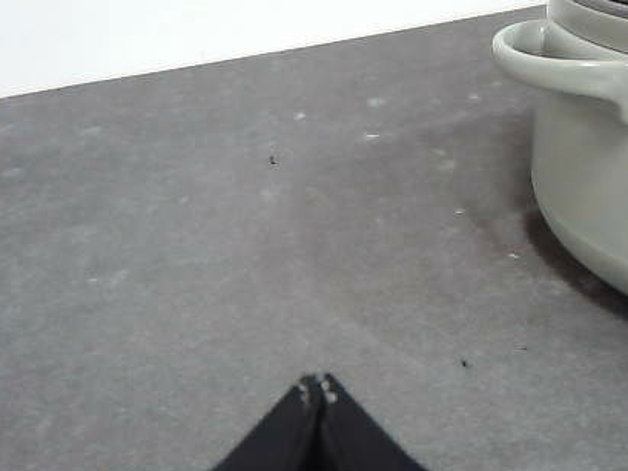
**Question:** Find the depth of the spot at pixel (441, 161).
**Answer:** 48.6 cm

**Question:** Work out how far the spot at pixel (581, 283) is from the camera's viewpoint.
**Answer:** 34.7 cm

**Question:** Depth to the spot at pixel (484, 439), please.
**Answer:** 27.2 cm

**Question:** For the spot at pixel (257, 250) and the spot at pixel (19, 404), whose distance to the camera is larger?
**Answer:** the spot at pixel (257, 250)

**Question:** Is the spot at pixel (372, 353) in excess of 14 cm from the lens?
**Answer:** yes

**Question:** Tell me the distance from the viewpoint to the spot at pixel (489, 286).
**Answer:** 35.6 cm

